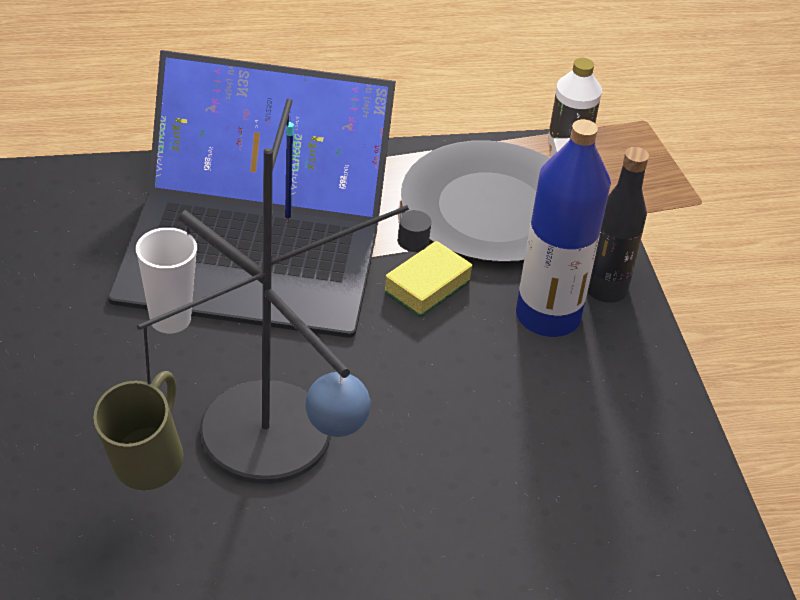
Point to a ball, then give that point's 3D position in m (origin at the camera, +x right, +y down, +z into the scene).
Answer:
[337,405], at (-0.063, 0.106, 1.478)

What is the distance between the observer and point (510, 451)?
70.22 inches

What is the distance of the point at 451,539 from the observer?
1683 mm

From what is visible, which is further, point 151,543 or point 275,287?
point 275,287

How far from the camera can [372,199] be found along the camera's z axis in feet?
6.69

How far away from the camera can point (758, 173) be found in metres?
3.24

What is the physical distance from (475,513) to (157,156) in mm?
704

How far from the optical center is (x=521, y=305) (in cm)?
192.9

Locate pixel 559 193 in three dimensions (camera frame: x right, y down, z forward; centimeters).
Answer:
(19.2, -12.8, 177.1)

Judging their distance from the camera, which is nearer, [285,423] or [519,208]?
[285,423]

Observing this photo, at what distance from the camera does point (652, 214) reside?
3117 millimetres

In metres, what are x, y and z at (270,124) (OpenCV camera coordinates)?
(-0.178, -0.242, 2.026)

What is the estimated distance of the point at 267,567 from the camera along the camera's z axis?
5.372 ft

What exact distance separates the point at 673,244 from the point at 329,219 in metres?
1.21

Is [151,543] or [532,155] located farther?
[532,155]

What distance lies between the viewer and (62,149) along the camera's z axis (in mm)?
3136

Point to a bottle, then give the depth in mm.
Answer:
[563,235], 1808 mm

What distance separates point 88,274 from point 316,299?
307mm

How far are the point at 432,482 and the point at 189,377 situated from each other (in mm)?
337
